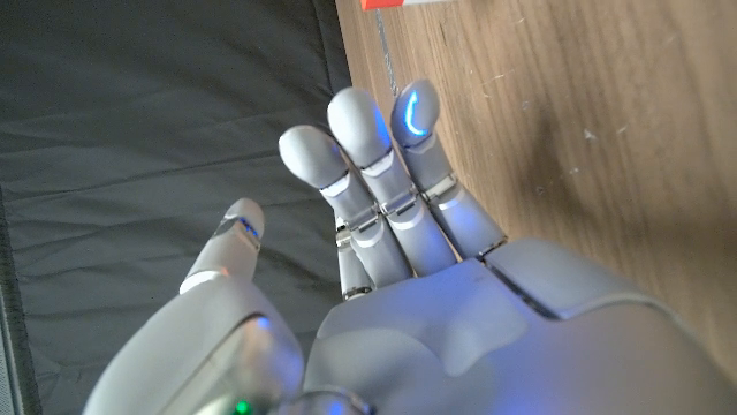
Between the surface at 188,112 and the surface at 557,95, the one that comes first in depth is the surface at 557,95.
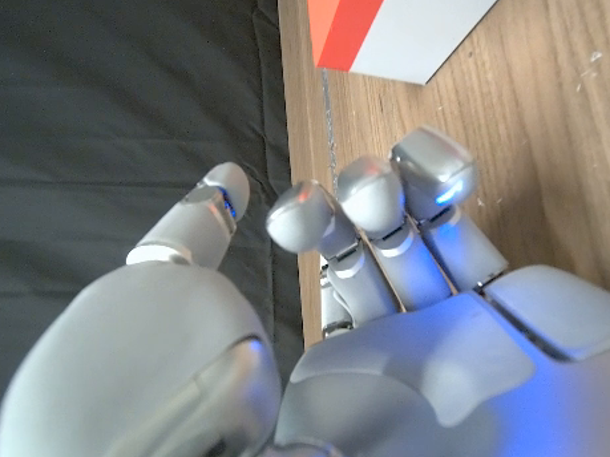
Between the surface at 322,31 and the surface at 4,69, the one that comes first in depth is the surface at 322,31.
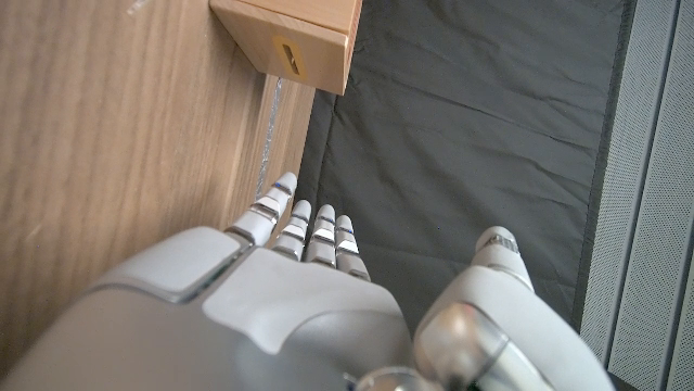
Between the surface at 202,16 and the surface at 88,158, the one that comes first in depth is the surface at 88,158.
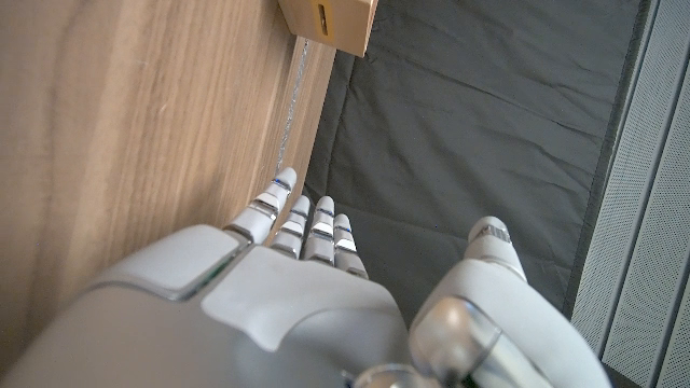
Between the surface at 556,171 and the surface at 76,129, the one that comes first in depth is the surface at 76,129.
